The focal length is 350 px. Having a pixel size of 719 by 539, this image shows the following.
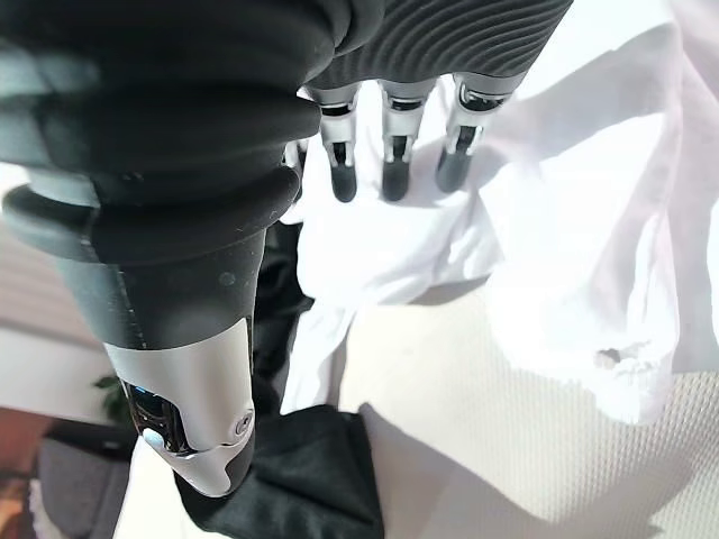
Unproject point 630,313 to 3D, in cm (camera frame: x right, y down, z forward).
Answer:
(11.1, 1.1, 13.8)

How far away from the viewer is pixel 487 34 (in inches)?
3.13

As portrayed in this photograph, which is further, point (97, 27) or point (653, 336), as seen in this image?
point (653, 336)

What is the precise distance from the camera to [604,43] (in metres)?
0.13

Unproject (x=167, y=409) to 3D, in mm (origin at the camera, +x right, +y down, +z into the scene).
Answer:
(-36, 25, 73)

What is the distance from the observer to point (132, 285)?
0.06 m

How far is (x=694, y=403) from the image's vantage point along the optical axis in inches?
6.57

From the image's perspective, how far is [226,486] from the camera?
0.10 meters

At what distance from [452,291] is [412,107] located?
138 mm

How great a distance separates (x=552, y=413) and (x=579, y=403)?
1.6 centimetres

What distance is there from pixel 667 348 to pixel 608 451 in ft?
0.28

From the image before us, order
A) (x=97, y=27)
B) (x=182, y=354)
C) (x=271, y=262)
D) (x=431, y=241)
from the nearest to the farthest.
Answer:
(x=97, y=27) → (x=182, y=354) → (x=431, y=241) → (x=271, y=262)

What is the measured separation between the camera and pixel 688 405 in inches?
6.62

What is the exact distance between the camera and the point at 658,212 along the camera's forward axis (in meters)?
0.13

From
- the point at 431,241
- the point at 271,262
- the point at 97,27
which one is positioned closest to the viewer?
the point at 97,27

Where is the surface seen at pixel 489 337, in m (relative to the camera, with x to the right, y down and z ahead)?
(0.090, 0.032, 0.221)

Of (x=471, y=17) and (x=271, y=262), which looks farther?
(x=271, y=262)

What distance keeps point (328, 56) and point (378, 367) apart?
0.23m

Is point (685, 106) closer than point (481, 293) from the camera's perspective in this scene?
Yes

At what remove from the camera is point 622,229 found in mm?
132

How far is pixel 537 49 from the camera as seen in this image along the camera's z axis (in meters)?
0.09

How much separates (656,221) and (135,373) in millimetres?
169

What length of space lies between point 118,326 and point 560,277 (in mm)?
154
